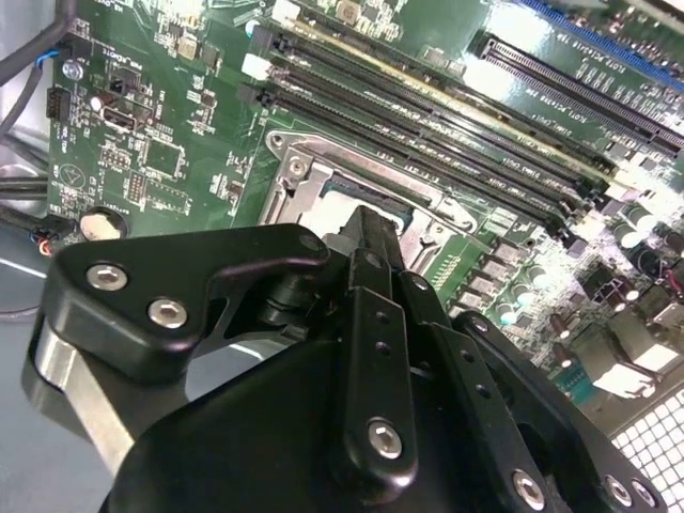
Input: What is the Euclidean distance between the spot at pixel column 440, row 260 and the spot at pixel column 460, row 299, in cm?
Output: 2.3 cm or so.
Input: Who is nearer to the camera, the spot at pixel column 93, row 42 or the spot at pixel column 460, row 299?
Output: The spot at pixel column 93, row 42, I think.
Input: The spot at pixel column 440, row 260 vs the spot at pixel column 501, row 33: is the first one nearer the camera? Reply YES or NO.
Output: NO
